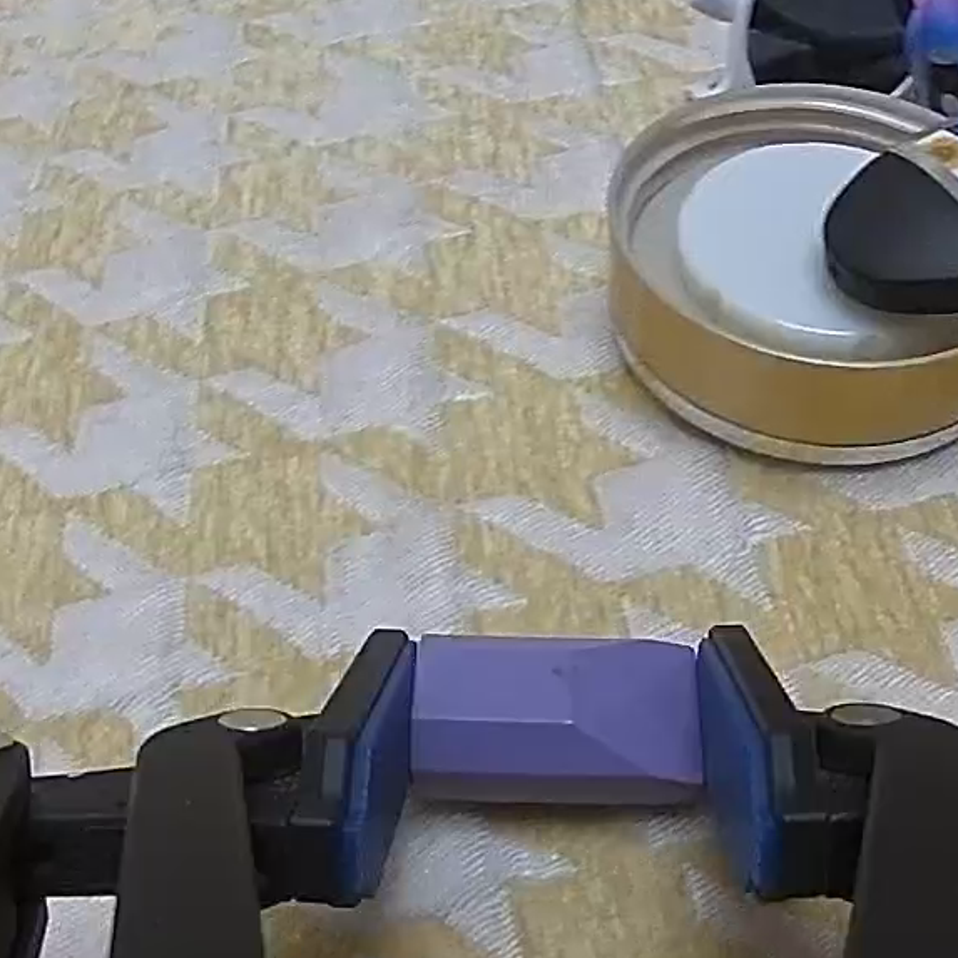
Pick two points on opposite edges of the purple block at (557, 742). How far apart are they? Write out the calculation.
Real size ≈ 2.0 cm
Endpoints: (556, 804), (559, 638)
Size in pixels = √((559 - 556)² + (804 - 638)²) = 166 px
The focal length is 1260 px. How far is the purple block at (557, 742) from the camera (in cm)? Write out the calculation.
Depth = focal length · real size / size in pixels = 1260 · 2.0 / 166 = 15.2 cm
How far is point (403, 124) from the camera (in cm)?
27.9
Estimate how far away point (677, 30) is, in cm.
30.2
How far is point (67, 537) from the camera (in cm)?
20.0
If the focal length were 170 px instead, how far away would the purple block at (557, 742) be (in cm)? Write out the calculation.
Depth = focal length · real size / size in pixels = 170 · 2.0 / 166 = 2.0 cm
